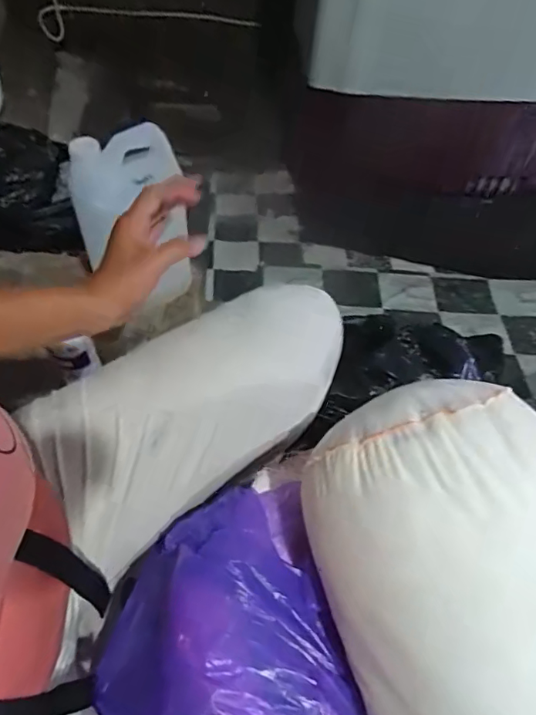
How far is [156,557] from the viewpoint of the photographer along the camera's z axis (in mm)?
530

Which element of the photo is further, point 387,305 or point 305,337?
point 387,305

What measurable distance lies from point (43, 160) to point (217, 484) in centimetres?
96.1

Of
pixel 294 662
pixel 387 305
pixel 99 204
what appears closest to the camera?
pixel 294 662

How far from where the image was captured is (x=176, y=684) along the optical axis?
396 millimetres

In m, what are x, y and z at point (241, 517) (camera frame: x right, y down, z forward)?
(-0.026, 0.156, 0.473)

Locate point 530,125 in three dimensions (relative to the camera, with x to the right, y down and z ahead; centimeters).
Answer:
(85.8, -74.6, 179.8)

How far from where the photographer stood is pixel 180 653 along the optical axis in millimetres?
402

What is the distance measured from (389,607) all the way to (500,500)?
0.358 feet

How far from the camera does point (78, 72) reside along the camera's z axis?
7.154 ft

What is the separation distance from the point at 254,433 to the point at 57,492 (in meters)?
0.203

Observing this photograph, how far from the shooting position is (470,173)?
1913mm

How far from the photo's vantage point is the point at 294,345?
1.699 feet

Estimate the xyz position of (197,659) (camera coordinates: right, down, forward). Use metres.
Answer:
(-0.059, 0.252, 0.392)

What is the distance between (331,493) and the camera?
0.385 m

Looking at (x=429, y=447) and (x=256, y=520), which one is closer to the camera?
(x=429, y=447)

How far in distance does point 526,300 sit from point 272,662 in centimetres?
139.2

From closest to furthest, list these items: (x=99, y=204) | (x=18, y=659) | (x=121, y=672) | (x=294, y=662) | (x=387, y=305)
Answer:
1. (x=18, y=659)
2. (x=294, y=662)
3. (x=121, y=672)
4. (x=99, y=204)
5. (x=387, y=305)

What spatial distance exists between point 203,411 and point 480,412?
0.276m

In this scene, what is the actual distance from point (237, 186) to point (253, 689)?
5.231ft

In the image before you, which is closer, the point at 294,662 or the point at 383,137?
the point at 294,662

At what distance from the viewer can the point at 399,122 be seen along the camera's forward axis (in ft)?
6.356

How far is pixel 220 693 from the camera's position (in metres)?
0.379
